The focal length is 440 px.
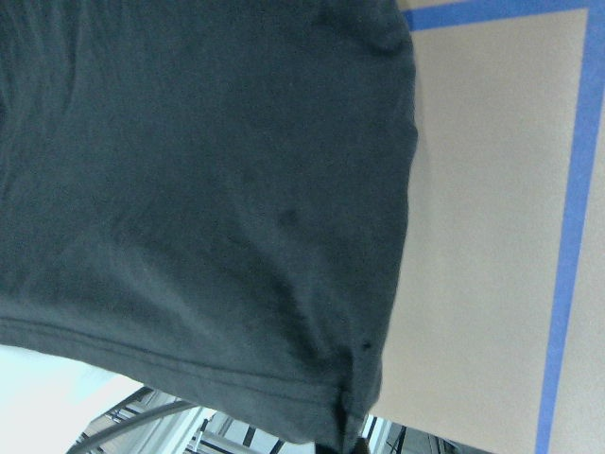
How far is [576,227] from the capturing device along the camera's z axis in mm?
230

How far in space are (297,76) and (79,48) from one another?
0.493ft

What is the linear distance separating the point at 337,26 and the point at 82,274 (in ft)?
0.713

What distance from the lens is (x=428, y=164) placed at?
0.245 metres

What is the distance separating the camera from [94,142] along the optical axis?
0.915ft

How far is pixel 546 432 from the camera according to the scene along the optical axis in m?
0.347

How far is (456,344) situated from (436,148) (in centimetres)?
16.8

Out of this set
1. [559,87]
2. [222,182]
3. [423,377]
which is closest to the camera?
[559,87]

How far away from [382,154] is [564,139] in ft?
0.281

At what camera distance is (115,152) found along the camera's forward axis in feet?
0.892

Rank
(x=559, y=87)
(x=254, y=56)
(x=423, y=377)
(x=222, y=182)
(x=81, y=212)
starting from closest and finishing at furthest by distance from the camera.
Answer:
(x=559, y=87) → (x=254, y=56) → (x=222, y=182) → (x=81, y=212) → (x=423, y=377)

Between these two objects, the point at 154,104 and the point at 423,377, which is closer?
the point at 154,104

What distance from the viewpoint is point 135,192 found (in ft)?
0.874

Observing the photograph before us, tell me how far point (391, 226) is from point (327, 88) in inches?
2.91

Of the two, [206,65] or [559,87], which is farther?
[206,65]

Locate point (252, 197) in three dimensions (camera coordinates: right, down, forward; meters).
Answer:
(-0.027, -0.015, 0.234)

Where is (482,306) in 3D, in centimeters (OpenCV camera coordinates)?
(12.1, 5.5, 29.5)

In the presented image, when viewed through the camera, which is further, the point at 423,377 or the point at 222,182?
the point at 423,377

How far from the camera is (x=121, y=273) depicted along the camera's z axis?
0.890 ft

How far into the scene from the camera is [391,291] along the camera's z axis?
0.209 metres

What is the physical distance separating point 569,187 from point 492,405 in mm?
217

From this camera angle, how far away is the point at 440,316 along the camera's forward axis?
31.9 cm

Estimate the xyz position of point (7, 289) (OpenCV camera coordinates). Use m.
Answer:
(-0.206, 0.045, 0.303)
